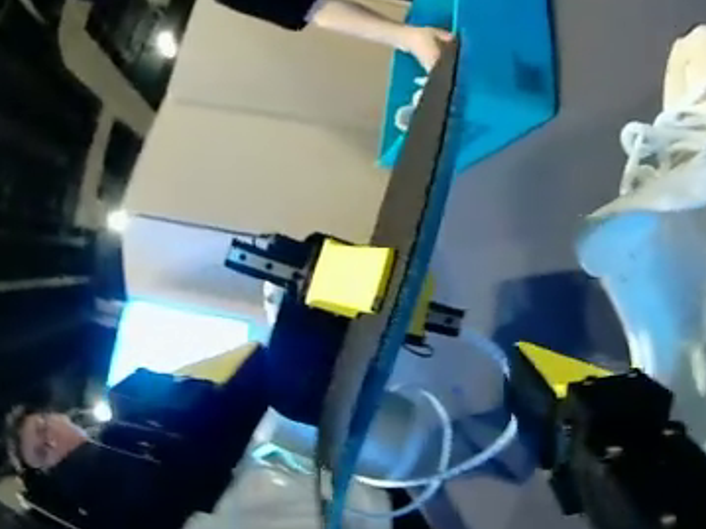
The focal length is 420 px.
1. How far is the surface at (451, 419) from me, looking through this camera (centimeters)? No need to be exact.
63 centimeters
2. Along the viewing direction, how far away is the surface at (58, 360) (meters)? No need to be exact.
4.77 meters
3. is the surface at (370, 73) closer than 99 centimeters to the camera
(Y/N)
N
